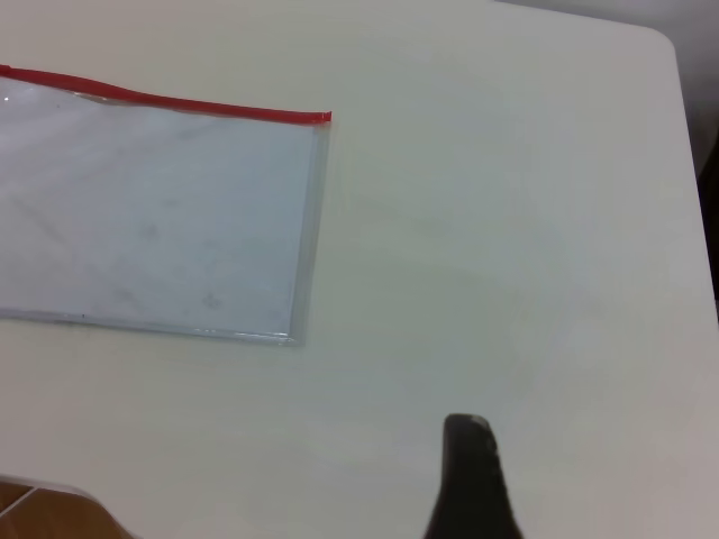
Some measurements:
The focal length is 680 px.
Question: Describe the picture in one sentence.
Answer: A flat plastic pouch with a red strip along its top edge lies on a white table, with a dark gripper finger at the bottom and part of something brown in the lower left corner.

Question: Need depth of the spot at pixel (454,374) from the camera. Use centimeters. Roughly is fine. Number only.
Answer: 51

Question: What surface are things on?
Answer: They are on a smooth, white tabletop.

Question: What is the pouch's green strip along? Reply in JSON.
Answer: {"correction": "the strip is red, not green", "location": "the pouch's top edge"}

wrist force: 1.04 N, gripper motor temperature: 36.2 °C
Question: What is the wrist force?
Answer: 1.04 N

